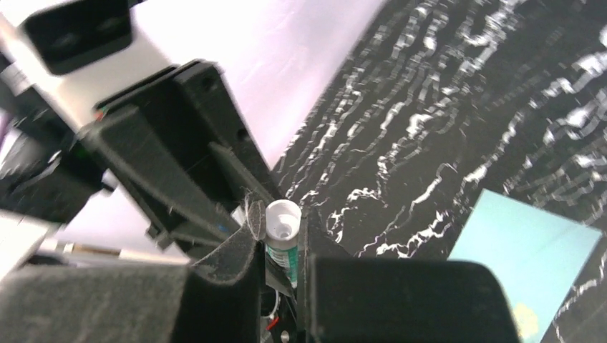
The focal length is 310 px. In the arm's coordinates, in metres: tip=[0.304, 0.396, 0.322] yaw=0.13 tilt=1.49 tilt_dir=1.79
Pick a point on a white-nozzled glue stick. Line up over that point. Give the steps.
White-nozzled glue stick: at (283, 211)
Spot straight below the gripper: (509, 295)
Offset right in the image ≈ 0.012 m (measured in the arm's xy plane; from this camera angle, the point appears left of the landing spot)
Offset up in the image ≈ -0.009 m (measured in the arm's xy plane; from this camera angle, the point appears above the landing spot)
Image right, in the arm's axes = (cos(yaw), sin(yaw)) = (cos(0.13), sin(0.13)) = (0.992, 0.130)
Image up, in the arm's axes = (-sin(yaw), cos(yaw)) = (-0.130, 0.992)
Move = offset right · image right + offset up · image up = 0.012 · (0.992, 0.130) + (-0.009) · (-0.130, 0.992) = (0.013, -0.007) m
Target = tip + move = (0.304, 0.396) + (0.013, -0.007) = (0.317, 0.389) m
Length of the move = √(0.013² + (-0.007)²) = 0.015 m
Lined up before moving (within 0.02 m)? 0.015 < 0.02, so yes
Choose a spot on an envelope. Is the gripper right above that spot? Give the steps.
Envelope: at (532, 246)
Spot straight below the gripper: (509, 295)
Offset right in the image ≈ 0.038 m
Offset up in the image ≈ 0.041 m
Image right, in the arm's axes = (cos(yaw), sin(yaw)) = (cos(0.13), sin(0.13)) = (0.992, 0.130)
Image up, in the arm's axes = (-sin(yaw), cos(yaw)) = (-0.130, 0.992)
Move = offset right · image right + offset up · image up = 0.038 · (0.992, 0.130) + 0.041 · (-0.130, 0.992) = (0.032, 0.046) m
Target = tip + move = (0.304, 0.396) + (0.032, 0.046) = (0.336, 0.442) m
Length of the move = √(0.032² + 0.046²) = 0.056 m
Lined up (within 0.02 m)? 0.056 ≥ 0.02, so no
